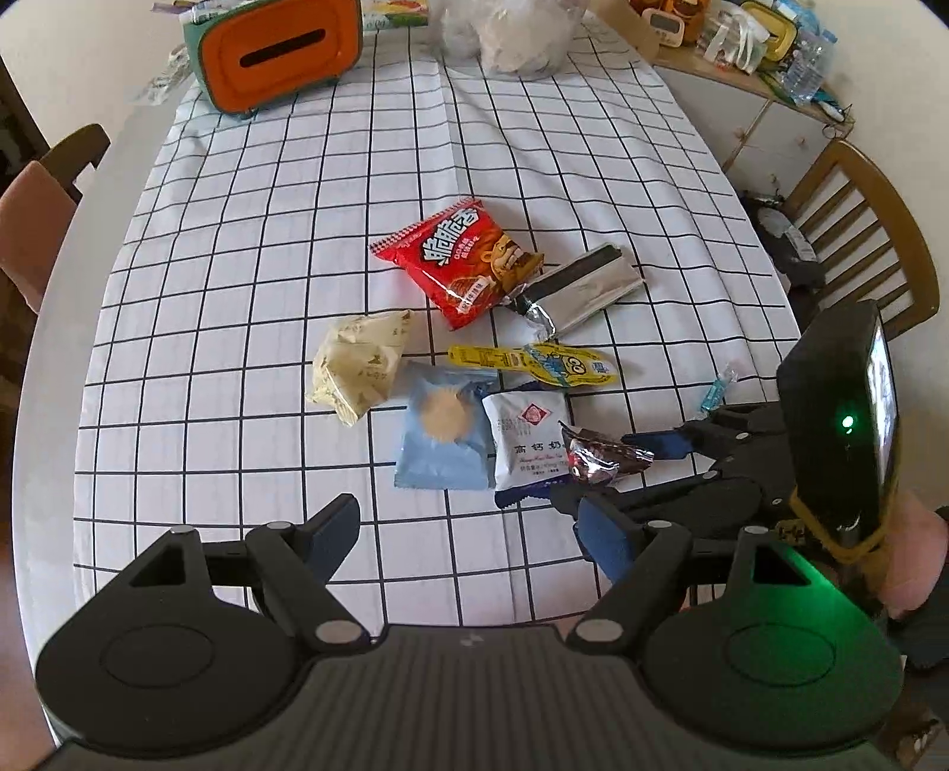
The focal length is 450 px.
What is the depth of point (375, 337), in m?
0.261
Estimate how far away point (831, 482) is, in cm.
10.5
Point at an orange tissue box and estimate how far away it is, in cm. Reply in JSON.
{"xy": [278, 53], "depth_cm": 34.1}
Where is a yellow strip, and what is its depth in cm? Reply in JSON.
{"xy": [534, 362], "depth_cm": 30.2}
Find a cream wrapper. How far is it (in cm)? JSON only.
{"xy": [359, 368], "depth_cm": 26.2}
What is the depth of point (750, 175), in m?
0.752
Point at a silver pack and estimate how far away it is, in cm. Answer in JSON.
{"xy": [578, 291], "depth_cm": 32.6}
